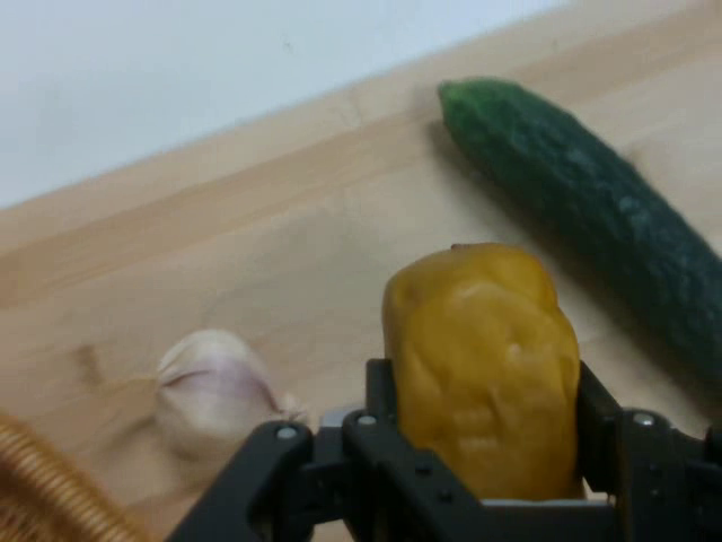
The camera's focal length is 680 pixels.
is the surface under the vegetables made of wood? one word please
yes
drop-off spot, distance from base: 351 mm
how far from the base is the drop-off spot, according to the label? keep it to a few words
351 mm
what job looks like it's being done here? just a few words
picking up or moving produce
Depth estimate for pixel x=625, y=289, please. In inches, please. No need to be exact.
10 inches
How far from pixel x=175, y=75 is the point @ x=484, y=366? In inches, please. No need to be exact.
9 inches
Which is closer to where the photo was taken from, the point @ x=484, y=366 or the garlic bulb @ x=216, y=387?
The point @ x=484, y=366
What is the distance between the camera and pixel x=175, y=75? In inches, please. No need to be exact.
12 inches
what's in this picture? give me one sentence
a black gripper holds a lumpy yellow item above a wooden surface, with a garlic bulb, a dark green cucumber and part of a woven wicker item nearby.
